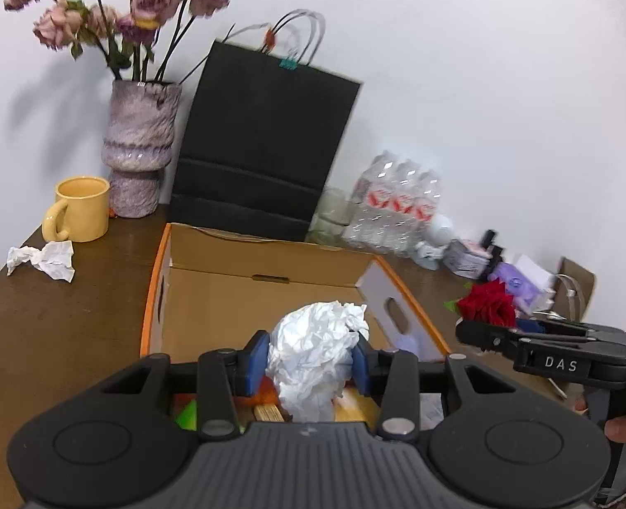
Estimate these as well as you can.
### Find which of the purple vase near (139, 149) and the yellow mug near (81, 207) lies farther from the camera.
Probably the purple vase.

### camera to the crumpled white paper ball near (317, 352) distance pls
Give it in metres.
Maybe 0.124m.

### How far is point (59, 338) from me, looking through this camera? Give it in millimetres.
I'd estimate 242mm.

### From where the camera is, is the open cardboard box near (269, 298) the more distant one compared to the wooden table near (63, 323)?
yes

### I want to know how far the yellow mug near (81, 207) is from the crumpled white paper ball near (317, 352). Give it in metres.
Straight line: 0.428m.

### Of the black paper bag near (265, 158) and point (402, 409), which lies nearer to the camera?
Point (402, 409) is the nearer one.

